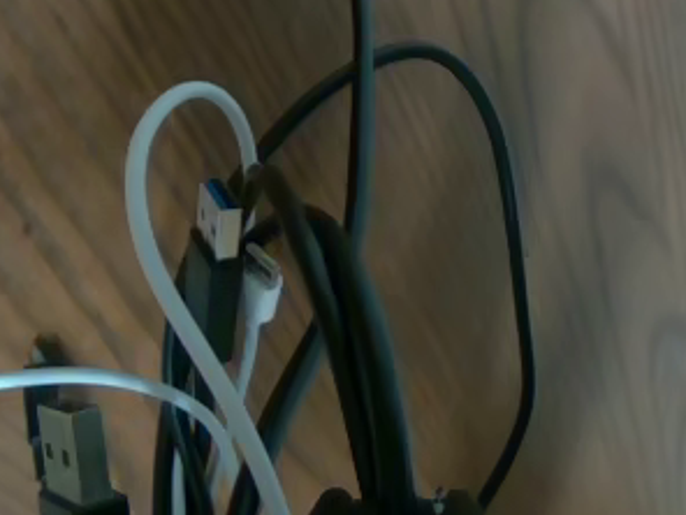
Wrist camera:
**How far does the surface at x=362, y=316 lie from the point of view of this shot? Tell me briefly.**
About 9.6 cm from the camera.

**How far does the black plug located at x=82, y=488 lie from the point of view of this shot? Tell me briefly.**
About 15.4 cm from the camera.

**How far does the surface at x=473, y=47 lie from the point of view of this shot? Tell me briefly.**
About 28.8 cm from the camera.

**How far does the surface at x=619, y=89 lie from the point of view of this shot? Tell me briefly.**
About 35.2 cm from the camera.

